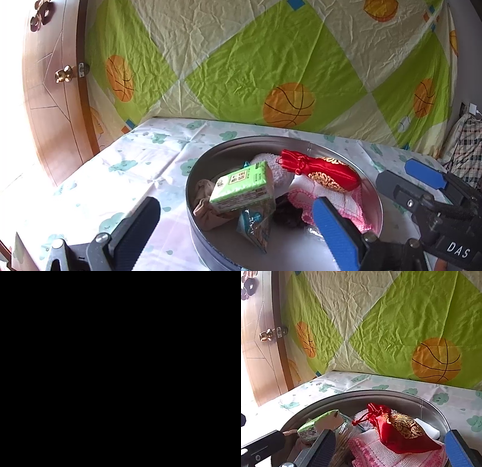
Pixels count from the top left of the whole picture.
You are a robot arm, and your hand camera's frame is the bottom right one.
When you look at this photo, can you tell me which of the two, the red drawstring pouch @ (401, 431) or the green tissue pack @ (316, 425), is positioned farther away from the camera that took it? the green tissue pack
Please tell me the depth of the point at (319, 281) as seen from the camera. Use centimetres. 60.1 cm
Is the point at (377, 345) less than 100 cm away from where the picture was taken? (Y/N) Y
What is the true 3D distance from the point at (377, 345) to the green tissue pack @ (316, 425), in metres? 0.376 m
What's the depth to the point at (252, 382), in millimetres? 1262 mm
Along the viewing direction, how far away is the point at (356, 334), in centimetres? 57.6 cm
